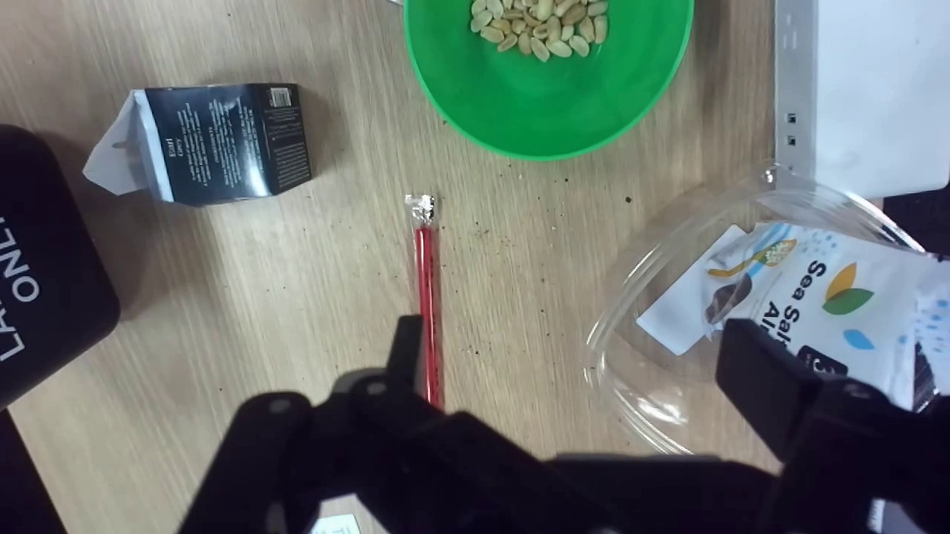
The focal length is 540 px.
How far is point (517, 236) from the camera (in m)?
0.409
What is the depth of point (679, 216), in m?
0.398
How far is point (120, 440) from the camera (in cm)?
50.4
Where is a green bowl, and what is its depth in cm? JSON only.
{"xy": [542, 112], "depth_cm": 35.6}
